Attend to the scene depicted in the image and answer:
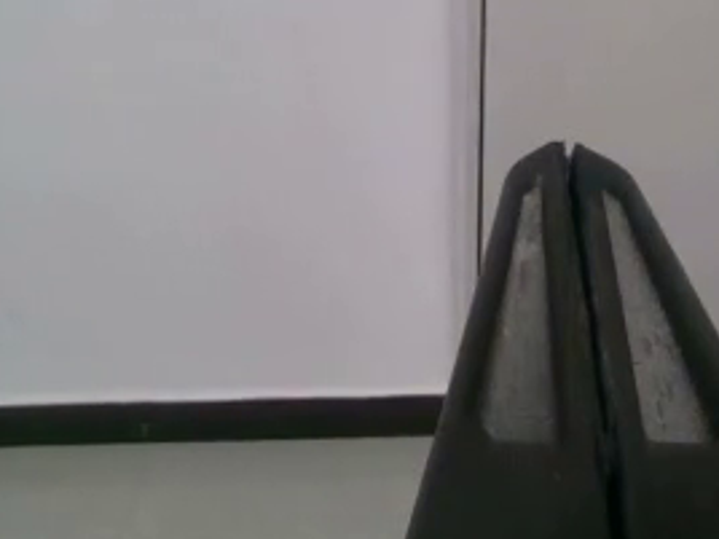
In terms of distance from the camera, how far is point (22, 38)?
70.6 cm

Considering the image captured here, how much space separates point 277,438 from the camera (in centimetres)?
95.1

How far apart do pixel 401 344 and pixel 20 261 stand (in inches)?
13.84

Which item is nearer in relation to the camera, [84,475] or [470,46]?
[470,46]

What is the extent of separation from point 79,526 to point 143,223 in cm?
32.0

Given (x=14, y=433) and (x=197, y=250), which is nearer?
(x=197, y=250)

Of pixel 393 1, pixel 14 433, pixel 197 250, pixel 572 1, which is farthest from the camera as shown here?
pixel 14 433

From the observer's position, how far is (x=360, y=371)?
0.91 metres

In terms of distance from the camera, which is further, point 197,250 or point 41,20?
point 197,250

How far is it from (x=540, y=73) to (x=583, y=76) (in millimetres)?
23

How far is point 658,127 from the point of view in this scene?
0.46m

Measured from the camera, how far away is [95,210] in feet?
2.63

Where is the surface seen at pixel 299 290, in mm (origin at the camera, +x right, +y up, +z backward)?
(-52, -19, -845)

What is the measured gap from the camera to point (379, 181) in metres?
0.77

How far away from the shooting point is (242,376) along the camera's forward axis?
917 millimetres

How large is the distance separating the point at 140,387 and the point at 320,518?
221 mm

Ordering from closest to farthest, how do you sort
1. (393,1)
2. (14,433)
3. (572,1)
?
(572,1) → (393,1) → (14,433)

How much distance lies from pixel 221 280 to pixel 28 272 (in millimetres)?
169

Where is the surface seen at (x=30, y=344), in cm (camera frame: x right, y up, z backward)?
(-30.5, -6.9, -90.2)

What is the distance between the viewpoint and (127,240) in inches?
32.27

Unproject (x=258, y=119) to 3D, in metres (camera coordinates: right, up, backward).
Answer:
(-0.079, 0.123, -0.735)

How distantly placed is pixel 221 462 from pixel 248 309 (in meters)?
0.18

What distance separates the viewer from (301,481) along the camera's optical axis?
92.4 cm
